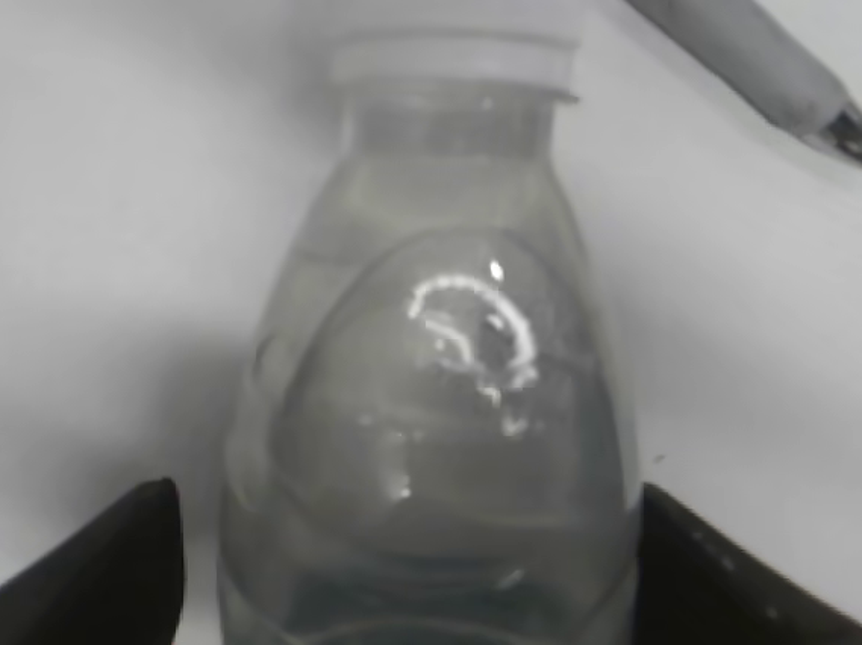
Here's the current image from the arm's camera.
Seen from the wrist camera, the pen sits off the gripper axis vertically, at 7.6cm up.
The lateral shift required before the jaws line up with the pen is 5.5cm to the right.
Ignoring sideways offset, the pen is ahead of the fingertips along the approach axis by 3.2cm.
